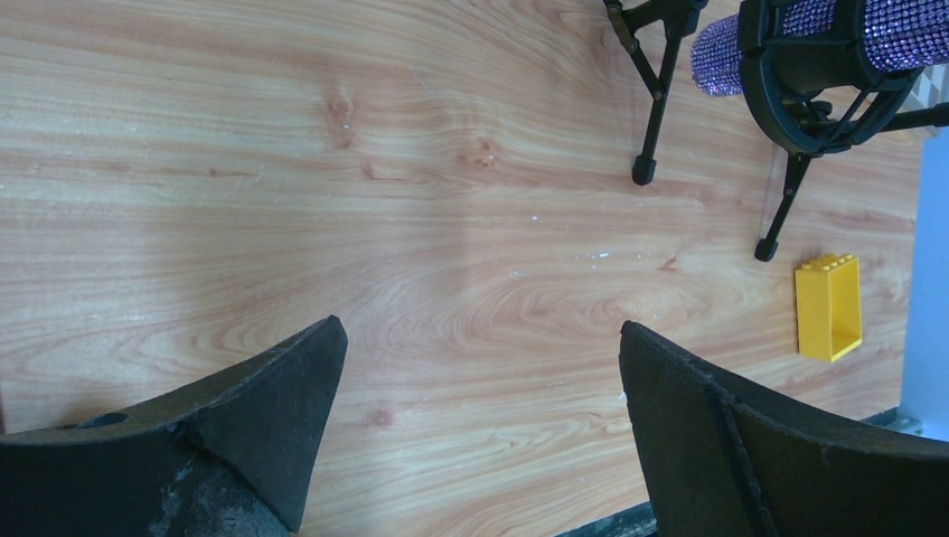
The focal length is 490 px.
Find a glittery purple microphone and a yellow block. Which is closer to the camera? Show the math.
Glittery purple microphone: pixel (904, 25), depth ~ 16.0 cm
Yellow block: pixel (828, 274), depth ~ 48.2 cm
Comparison: 16.0 < 48.2
Closer to the camera: glittery purple microphone
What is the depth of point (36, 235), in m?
0.200
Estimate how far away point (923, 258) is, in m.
0.681
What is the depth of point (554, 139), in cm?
33.3
